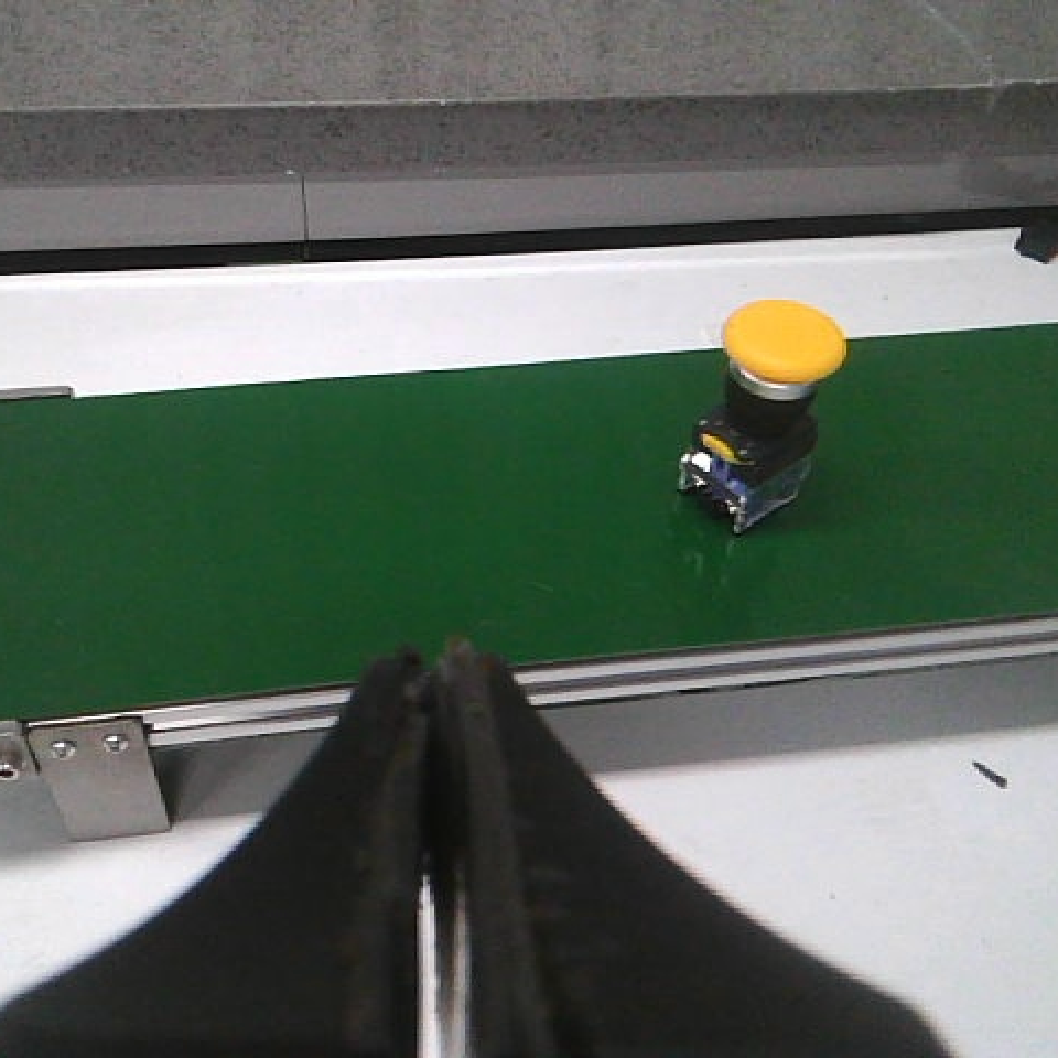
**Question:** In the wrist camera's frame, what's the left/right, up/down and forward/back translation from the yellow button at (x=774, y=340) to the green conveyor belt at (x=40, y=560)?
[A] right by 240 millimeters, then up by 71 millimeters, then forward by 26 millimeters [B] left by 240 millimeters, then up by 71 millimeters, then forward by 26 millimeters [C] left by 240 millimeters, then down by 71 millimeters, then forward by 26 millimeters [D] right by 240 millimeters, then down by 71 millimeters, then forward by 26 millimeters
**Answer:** C

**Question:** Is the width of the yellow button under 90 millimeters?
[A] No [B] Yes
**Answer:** B

